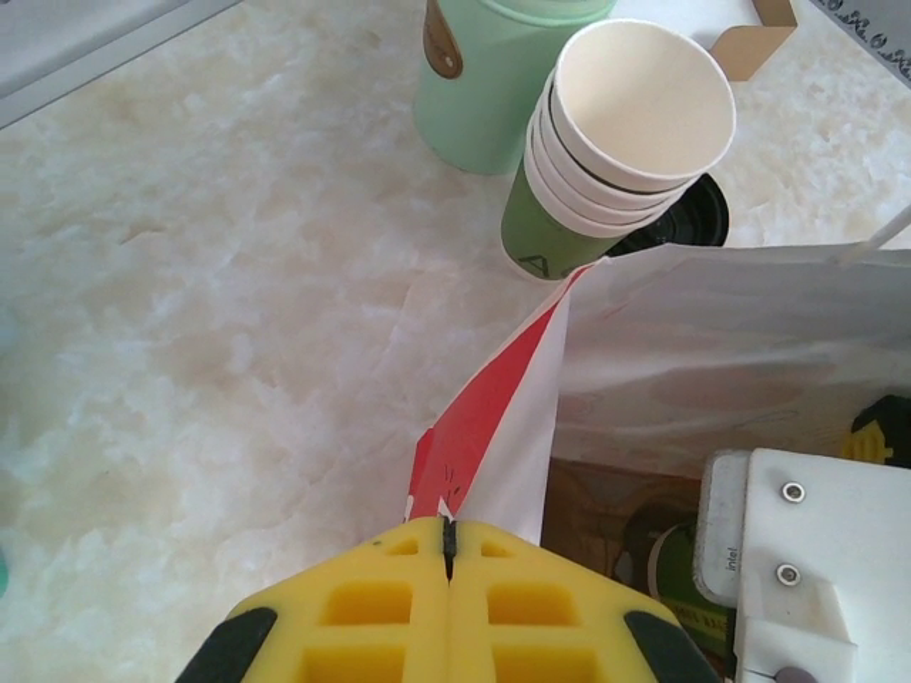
How wide must the gripper open to fit around the cup at (644,114)? Answer in a sentence.
To fit around the cup at (644,114), the fingers should spread 3.4 inches.
How far does the black lid at (693,221) lie from the point of view of this shot? Answer in a sentence.
The black lid at (693,221) sits 15.8 inches from the camera.
Guess how far the cup at (644,114) is from the lens. Answer in a sentence.
The z-distance from the camera to the cup at (644,114) is 11.8 inches.
Guess how far the pale green holder at (473,114) is from the lens. Answer in a sentence.
The scene depth at the pale green holder at (473,114) is 14.0 inches.
What's the length of the vector from the black lid at (693,221) to the pale green holder at (473,114)? Answer in a sentence.
The distance separating the black lid at (693,221) and the pale green holder at (473,114) is roughly 7.0 inches.
